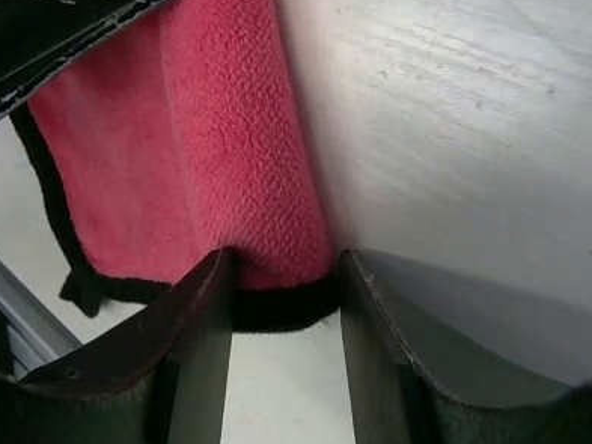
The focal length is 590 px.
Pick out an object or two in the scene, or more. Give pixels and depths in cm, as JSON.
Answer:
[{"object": "red cloth", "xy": [205, 79], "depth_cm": 13.6}]

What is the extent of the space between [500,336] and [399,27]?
69mm

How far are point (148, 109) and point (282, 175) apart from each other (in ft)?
0.164

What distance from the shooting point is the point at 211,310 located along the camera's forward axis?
0.112 m

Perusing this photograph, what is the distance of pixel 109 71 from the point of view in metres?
0.168

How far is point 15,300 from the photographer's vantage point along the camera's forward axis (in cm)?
35.1

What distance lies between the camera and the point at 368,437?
0.337 ft

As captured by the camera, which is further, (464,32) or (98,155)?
(98,155)

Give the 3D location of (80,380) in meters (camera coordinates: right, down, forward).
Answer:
(-0.026, 0.019, 0.072)

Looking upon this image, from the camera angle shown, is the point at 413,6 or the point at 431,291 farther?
the point at 431,291

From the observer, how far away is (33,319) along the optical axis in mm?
340

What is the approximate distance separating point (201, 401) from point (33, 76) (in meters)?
0.083

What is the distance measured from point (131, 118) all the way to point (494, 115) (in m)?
0.104

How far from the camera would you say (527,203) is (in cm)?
11.5

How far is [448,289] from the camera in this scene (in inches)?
5.31

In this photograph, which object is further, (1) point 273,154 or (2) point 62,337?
(2) point 62,337

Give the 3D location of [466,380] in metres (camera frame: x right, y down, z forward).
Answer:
(0.021, 0.020, 0.075)

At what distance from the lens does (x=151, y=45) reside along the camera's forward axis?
15.1 cm
